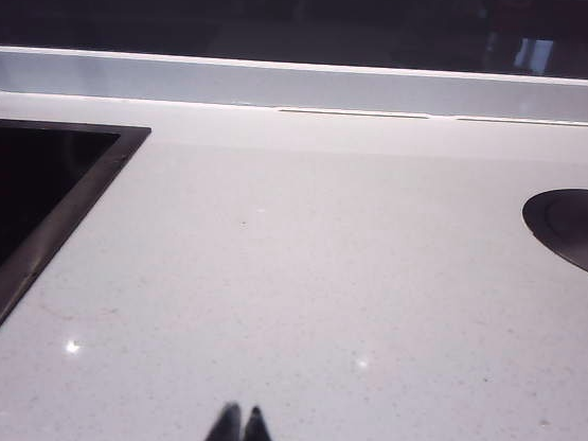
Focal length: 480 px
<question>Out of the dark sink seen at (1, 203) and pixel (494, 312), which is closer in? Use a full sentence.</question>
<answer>Between the dark sink seen at (1, 203) and pixel (494, 312), the one closer to the camera is pixel (494, 312).</answer>
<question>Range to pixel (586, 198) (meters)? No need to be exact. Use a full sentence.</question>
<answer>Pixel (586, 198) has a depth from the camera of 0.43m.</answer>
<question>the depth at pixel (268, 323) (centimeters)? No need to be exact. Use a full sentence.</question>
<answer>Pixel (268, 323) appears at a camera distance of 26cm.</answer>
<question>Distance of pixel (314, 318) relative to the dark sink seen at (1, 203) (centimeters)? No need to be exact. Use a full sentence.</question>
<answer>The Euclidean distance from the dark sink seen at (1, 203) to pixel (314, 318) measures 26cm.</answer>
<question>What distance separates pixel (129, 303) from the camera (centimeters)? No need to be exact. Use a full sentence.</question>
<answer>From where the picture was taken, pixel (129, 303) is about 27cm away.</answer>
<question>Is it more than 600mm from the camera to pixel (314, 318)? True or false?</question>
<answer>false</answer>
